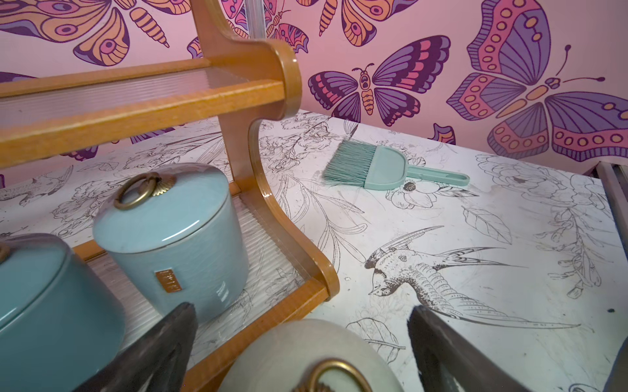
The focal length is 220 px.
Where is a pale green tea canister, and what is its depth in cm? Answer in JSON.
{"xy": [166, 226], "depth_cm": 12.1}
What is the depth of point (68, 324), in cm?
11.8
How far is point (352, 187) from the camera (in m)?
0.313
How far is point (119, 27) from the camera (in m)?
0.428
